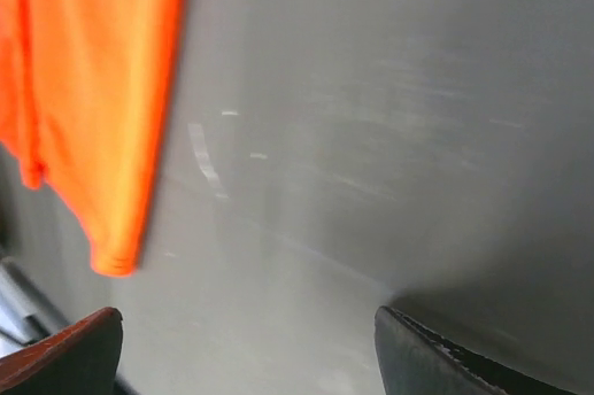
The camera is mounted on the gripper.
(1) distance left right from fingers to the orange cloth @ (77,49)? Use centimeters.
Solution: It comes to 8.9cm left.
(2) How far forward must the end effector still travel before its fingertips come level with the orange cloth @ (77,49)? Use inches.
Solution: Close to 5.8in.
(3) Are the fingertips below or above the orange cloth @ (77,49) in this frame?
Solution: The fingertips appear below the orange cloth @ (77,49) in the frame.
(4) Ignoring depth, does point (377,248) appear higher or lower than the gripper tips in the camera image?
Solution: Point (377,248) is higher in the camera image.
